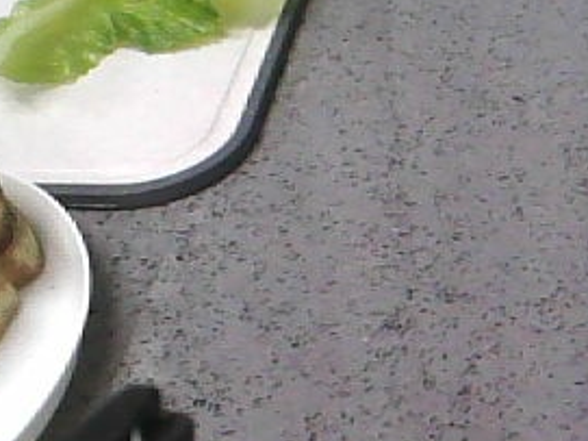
Give me the depth of the spot at (224, 196).
1) 614 mm
2) 406 mm
=> 2) 406 mm
Find the distance between the spot at (103, 335) and the camera.
1) 619 mm
2) 1837 mm
3) 359 mm
4) 1066 mm
=> 3) 359 mm
Looking at this photo, what's the depth of the spot at (228, 296)?
1) 365 mm
2) 221 mm
=> 1) 365 mm
